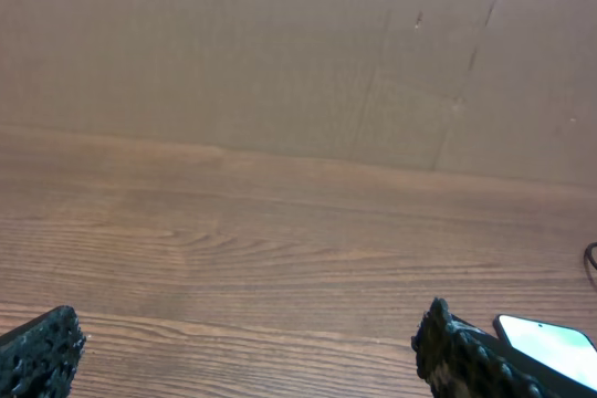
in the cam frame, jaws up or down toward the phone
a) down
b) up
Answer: a
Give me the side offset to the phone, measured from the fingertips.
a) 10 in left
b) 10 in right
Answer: b
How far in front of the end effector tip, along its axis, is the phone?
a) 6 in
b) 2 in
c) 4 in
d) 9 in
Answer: a
